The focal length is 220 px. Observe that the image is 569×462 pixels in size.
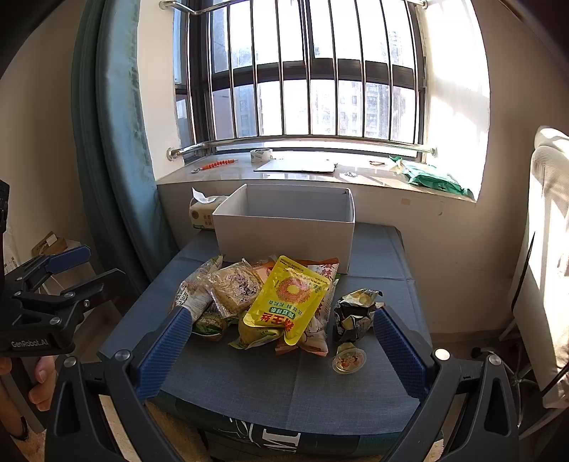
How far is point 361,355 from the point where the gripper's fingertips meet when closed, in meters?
0.20

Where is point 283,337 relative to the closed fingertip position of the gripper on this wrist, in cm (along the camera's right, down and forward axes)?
(0.3, 7.8, 12.9)

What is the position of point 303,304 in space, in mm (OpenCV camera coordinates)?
(31, 78, 287)

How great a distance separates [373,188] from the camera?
0.57 meters

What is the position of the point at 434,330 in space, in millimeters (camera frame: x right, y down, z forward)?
(744, 409, 805)

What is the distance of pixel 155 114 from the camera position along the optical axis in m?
0.69

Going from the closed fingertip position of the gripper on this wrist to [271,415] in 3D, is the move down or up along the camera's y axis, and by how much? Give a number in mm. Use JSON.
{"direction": "down", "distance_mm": 178}

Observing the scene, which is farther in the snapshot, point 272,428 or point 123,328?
point 123,328

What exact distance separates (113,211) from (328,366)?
0.83m

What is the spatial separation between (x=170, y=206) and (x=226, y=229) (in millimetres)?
480

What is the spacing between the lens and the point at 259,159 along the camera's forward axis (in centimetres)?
86.6

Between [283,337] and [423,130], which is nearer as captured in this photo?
[283,337]

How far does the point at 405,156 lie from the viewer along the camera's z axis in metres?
0.96

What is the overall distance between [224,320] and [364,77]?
1047 mm

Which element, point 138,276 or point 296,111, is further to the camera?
point 296,111

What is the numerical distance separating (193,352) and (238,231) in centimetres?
24.7

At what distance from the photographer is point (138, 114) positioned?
54.9 centimetres

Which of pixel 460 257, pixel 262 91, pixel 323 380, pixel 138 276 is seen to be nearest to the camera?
pixel 323 380

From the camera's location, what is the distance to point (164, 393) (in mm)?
233

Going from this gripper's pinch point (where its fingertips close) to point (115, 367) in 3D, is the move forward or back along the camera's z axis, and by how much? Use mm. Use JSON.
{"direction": "back", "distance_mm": 74}

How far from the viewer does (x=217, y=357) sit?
0.960 ft

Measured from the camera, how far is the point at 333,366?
0.26 m

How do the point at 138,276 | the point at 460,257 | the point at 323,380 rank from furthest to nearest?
the point at 138,276, the point at 460,257, the point at 323,380

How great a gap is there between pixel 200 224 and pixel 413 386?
0.64 meters

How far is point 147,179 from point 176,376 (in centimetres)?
68.8

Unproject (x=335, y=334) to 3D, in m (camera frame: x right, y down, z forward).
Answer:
(0.080, 0.128, 0.291)

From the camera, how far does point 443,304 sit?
2.334 ft
